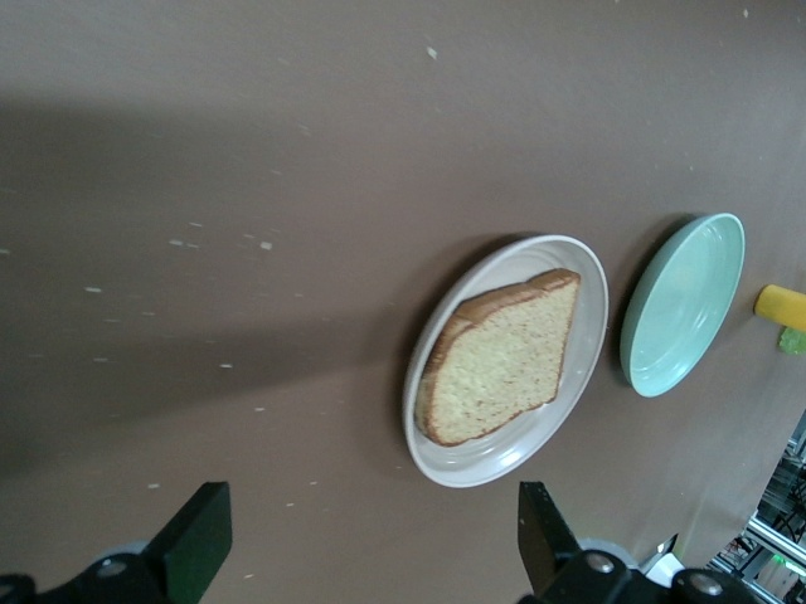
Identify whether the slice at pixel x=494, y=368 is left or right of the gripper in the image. Right for the slice at pixel x=494, y=368.
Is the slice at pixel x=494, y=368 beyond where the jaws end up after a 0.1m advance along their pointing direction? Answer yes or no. yes
